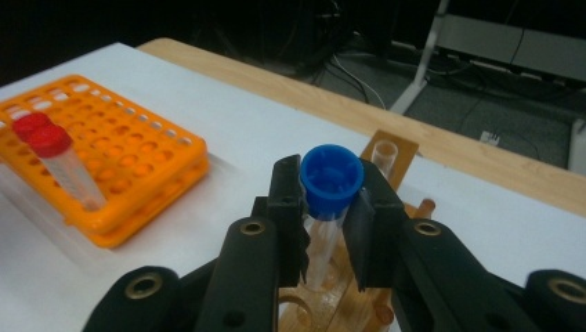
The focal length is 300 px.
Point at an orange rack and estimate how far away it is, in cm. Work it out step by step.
Pixel: (143, 157)
Edges: (45, 198), (136, 105)
Apparent size = sqrt((136 - 45)^2 + (198 - 105)^2) = 130 px
True size: about 13.0 cm
Depth = focal length * true size / apparent size = 300 * 13.0 / 130 = 30.0 cm
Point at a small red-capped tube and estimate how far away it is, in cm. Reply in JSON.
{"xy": [50, 141], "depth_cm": 18.1}
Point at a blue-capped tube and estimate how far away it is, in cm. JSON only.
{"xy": [332, 170], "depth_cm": 8.3}
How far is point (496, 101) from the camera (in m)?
1.578
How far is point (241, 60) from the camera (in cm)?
159.1
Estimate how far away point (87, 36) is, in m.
1.065
